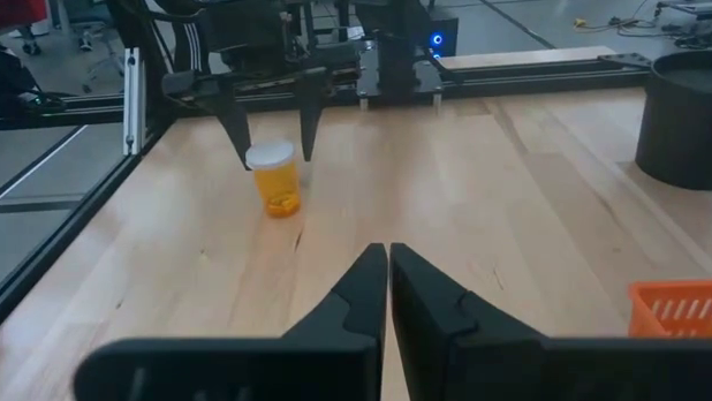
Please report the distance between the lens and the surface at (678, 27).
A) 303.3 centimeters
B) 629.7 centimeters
A
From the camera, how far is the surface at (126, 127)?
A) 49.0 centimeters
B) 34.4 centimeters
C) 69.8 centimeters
A
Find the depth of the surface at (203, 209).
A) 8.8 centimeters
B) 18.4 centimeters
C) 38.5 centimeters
C
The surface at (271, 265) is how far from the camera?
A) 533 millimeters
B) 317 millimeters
B
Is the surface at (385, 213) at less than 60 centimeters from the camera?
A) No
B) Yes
B
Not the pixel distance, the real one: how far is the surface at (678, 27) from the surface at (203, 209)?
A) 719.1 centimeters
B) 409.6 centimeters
B
